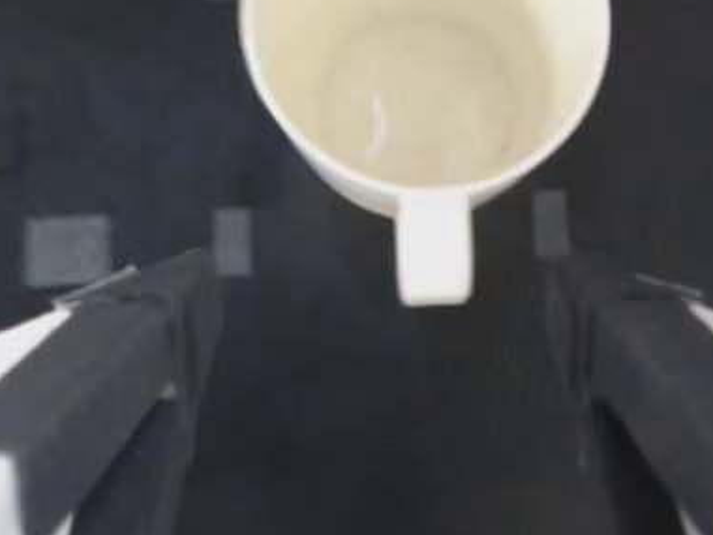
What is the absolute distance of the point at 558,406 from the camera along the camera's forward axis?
330mm

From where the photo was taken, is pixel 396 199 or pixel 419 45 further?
pixel 419 45

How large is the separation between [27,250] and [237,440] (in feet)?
0.261

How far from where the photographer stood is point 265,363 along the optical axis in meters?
0.333

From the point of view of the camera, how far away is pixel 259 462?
1.083ft

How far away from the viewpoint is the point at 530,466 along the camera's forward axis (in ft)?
1.078

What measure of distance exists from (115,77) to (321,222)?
0.072 meters

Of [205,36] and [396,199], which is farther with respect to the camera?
[205,36]

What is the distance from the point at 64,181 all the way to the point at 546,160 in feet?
0.448

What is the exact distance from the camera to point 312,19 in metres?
0.309

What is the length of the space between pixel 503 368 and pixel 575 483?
0.121 ft

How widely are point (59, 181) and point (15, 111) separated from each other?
0.024m

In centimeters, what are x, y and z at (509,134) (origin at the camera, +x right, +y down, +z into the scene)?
(4.3, -3.7, 33.5)

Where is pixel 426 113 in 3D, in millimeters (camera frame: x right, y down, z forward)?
(20, -44, 339)

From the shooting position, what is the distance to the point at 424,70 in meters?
0.341

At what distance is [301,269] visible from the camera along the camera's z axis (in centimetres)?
33.6

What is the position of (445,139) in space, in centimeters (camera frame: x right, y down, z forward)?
(2.5, -3.6, 33.8)

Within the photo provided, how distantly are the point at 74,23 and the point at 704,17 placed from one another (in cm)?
18.1

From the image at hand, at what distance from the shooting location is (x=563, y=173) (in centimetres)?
33.8

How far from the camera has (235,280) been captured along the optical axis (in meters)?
0.336
